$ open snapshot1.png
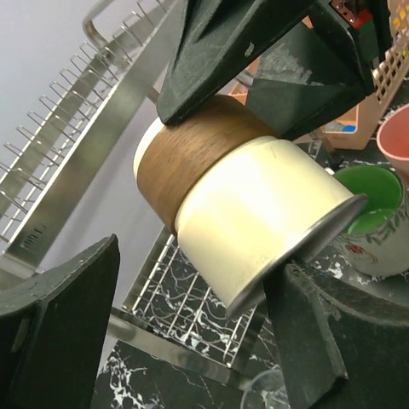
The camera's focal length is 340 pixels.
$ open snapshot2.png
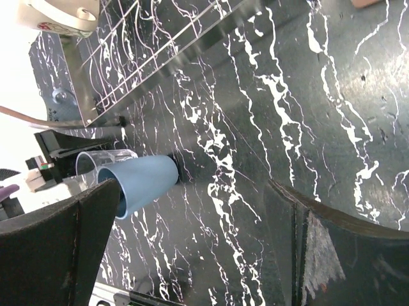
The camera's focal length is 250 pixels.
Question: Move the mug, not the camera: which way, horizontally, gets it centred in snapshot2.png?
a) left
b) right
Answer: b) right

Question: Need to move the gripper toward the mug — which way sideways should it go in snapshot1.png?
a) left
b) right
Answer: b) right

